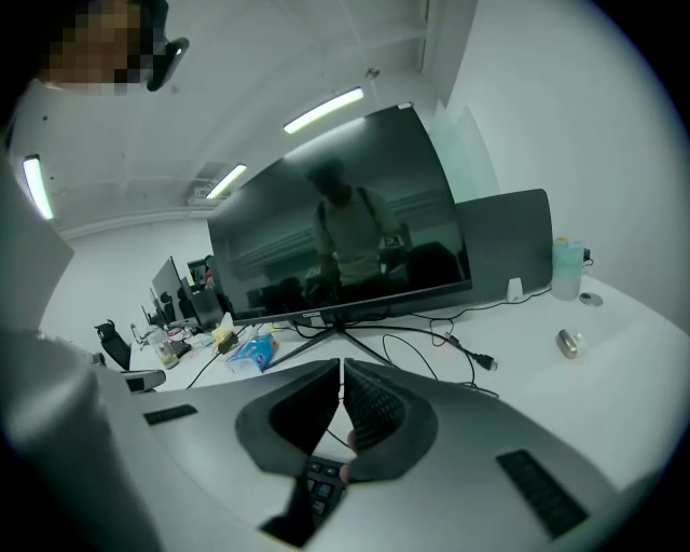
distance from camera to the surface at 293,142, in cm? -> 246.4 cm
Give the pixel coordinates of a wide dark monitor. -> 346,233
